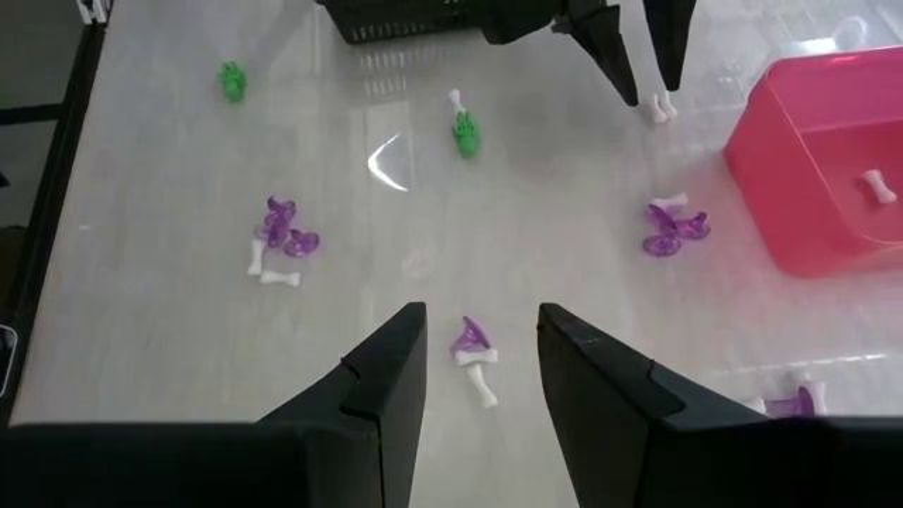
Operator: Report the distance the white bone seen at (469,357) lies ahead of the fingertips along the gripper's heading. Report lengths in cm. Number only.
Robot: 13.3
